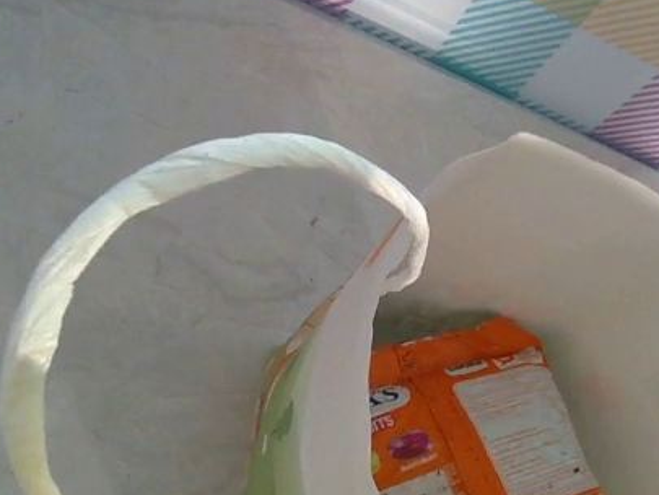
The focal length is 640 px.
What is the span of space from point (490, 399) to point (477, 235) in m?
0.082

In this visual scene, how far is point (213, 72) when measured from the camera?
48.4cm

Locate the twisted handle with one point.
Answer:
[137, 202]

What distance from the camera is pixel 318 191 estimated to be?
0.472m

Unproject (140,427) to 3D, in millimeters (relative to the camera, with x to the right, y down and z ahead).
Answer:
(-108, 103, 363)

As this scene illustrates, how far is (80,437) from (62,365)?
42 millimetres

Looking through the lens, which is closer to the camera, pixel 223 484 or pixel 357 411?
pixel 357 411

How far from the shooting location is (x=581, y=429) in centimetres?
31.0

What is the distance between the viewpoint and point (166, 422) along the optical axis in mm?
370

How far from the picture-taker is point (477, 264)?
260 mm

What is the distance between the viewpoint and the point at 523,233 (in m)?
0.234

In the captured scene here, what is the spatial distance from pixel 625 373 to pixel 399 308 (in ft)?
0.356

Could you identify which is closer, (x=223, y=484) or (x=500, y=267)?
(x=500, y=267)

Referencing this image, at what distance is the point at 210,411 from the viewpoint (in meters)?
0.381

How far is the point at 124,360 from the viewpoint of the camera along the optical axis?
14.80 inches

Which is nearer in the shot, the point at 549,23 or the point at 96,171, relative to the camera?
the point at 96,171

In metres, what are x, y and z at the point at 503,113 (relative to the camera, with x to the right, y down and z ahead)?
(0.156, -0.120, 0.574)

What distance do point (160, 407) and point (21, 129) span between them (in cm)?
19.8

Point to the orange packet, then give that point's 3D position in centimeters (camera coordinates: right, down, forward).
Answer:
(479,455), at (6.2, 8.6, 25.9)
